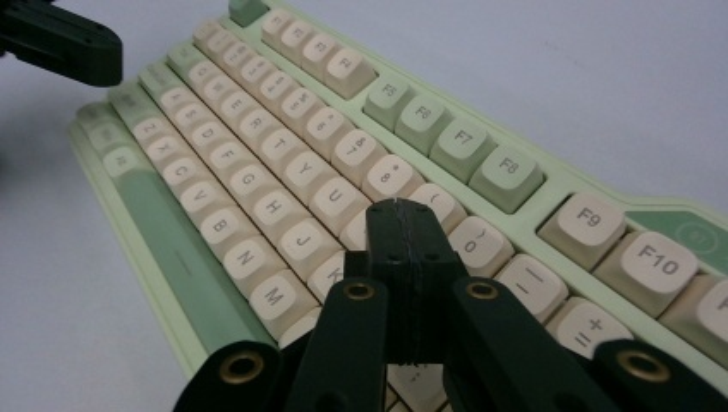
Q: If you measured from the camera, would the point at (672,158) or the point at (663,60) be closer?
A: The point at (672,158)
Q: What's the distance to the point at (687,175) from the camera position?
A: Around 0.149 m
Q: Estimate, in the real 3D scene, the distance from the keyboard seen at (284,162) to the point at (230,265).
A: Around 0.046 m
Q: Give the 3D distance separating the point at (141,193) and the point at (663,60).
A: Around 0.253 m
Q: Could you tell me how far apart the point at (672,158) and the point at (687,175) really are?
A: Around 0.010 m
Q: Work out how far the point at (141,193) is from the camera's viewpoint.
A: Around 0.158 m
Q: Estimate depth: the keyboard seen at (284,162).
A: Around 0.150 m
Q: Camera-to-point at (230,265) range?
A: Around 0.130 m
